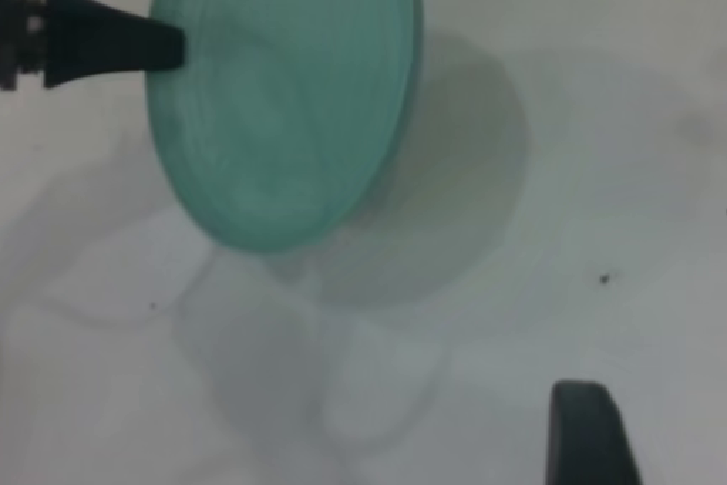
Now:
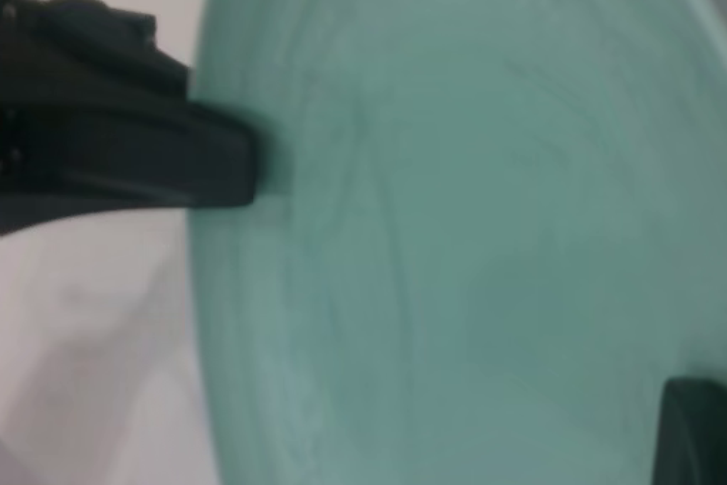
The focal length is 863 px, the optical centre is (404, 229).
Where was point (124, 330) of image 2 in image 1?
[63, 355]
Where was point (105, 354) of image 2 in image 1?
[40, 377]
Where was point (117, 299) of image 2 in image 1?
[55, 326]
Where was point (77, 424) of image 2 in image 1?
[5, 443]
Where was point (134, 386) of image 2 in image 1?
[73, 407]
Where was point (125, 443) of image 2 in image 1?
[62, 460]
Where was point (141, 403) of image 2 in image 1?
[81, 423]
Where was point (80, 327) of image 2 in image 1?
[10, 351]
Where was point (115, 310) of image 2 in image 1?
[53, 336]
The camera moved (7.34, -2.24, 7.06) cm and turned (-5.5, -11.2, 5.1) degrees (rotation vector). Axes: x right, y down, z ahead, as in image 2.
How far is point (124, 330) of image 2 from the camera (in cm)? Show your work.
In image 1: (63, 355)
Lens distortion: small
With the camera's turn undone = (63, 355) rotated by (5.5, 11.2, -5.1) degrees = (257, 287)
Shift in x = 257 - 124 = 133 px
Pixels from centre = 257 - 404 = -147 px
Depth = (focal length * move right - pixels from centre * move ahead) / shift = (863 * 7.34 - (-147) * 7.06) / 133 = (6334.42 - (-1037.82)) / 133 = 7372.24 / 133 = 55.4 cm
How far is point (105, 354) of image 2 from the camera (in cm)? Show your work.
In image 1: (40, 377)
Lens distortion: small
With the camera's turn undone = (40, 377) rotated by (5.5, 11.2, -5.1) degrees = (239, 309)
Shift in x = 239 - 105 = 134 px
Pixels from centre = 239 - 404 = -165 px
Depth = (focal length * move right - pixels from centre * move ahead) / shift = (863 * 7.34 - (-165) * 7.06) / 134 = (6334.42 - (-1164.9)) / 134 = 7499.32 / 134 = 56.0 cm
